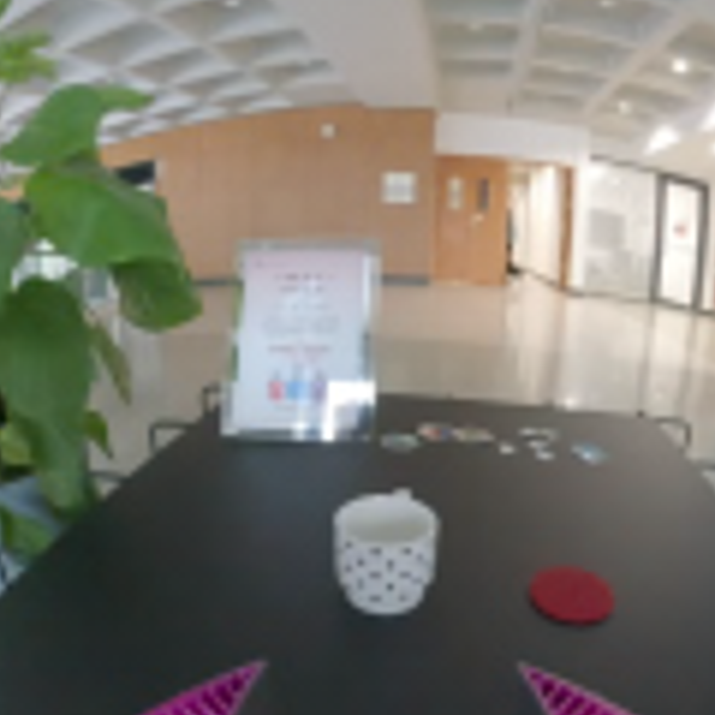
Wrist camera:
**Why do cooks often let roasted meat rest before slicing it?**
Resting helps the meat hold on to its juices when it is cut.

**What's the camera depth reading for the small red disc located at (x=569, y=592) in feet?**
1.4 ft

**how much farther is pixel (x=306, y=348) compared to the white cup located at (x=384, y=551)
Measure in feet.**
1.5 ft

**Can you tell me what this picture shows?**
A dark table in a bright indoor hall holds a patterned cup, a red disc, a sign in a clear stand and some small flat items, with a green plant to the left and pink gripper tips at the bottom edge.

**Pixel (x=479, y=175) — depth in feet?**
23.5 ft

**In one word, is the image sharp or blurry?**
Blurry

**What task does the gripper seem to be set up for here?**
Possibly placing a cup on a coaster

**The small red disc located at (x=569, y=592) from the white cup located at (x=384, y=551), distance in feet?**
0.7 ft

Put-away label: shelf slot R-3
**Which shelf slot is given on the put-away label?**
The label gives shelf slot R-3.

